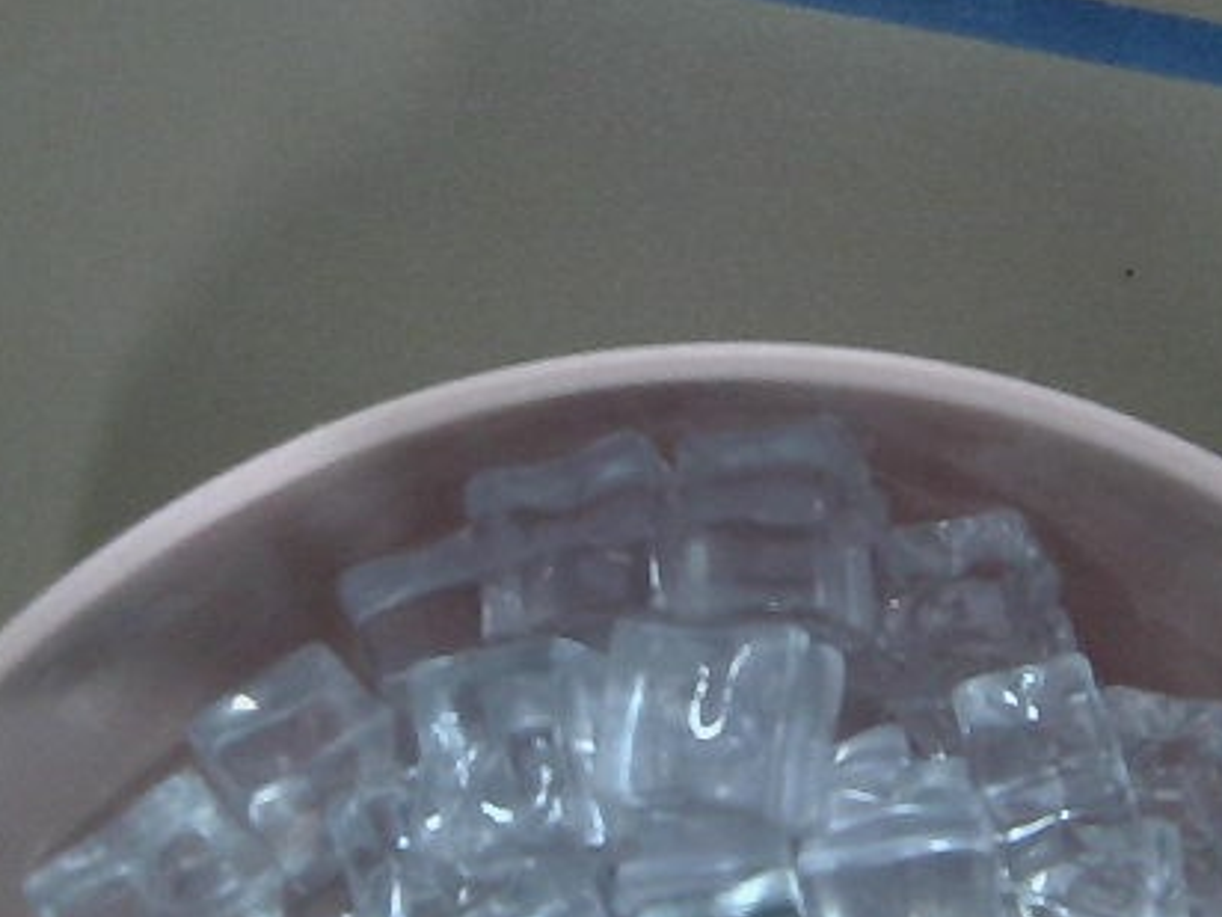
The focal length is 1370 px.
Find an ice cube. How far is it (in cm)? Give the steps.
Position in the image: (778, 514)
Edges: (672, 512), (879, 536)
Size in pixels = sqrt((879 - 672)**2 + (536 - 512)**2) = 208 px
Physical size ~ 2.6 cm
Distance = focal length * physical size / size in pixels = 1370 * 2.6 / 208 = 17.1 cm
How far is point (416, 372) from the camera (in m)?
0.226
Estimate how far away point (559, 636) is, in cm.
16.7
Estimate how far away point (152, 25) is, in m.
0.225
